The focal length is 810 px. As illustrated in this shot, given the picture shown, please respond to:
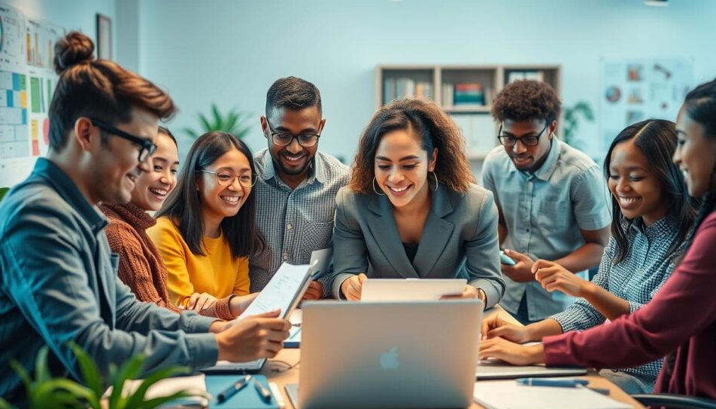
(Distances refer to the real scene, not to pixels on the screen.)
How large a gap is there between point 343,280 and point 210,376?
800 millimetres

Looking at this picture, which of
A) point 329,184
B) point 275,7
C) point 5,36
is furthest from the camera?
point 275,7

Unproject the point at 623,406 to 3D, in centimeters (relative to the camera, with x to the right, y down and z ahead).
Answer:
(57, 43, 173)

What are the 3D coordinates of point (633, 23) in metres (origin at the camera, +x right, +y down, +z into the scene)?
(2.47, -1.61, 7.23)

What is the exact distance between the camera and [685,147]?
71.7 inches

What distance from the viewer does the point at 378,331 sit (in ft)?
5.45

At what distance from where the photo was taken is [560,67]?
22.7ft

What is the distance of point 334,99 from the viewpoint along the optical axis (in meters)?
7.13

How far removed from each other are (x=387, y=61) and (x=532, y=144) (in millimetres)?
4075

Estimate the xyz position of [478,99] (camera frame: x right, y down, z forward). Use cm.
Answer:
(104, -90, 695)

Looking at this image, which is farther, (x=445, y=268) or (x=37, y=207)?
(x=445, y=268)

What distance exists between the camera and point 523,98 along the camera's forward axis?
3.22 m

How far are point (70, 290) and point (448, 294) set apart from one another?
0.99m

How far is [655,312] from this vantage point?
1815 mm

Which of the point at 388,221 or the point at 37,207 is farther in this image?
the point at 388,221

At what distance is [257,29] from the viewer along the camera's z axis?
705 cm

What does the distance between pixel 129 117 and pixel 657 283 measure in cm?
152

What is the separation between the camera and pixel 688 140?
71.5 inches

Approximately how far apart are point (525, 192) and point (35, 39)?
2.83 metres

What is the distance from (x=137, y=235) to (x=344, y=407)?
0.93m

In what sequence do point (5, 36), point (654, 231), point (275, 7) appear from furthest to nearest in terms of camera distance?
point (275, 7) > point (5, 36) > point (654, 231)

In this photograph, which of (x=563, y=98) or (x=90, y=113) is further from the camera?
(x=563, y=98)

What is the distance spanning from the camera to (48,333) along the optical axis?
1577mm
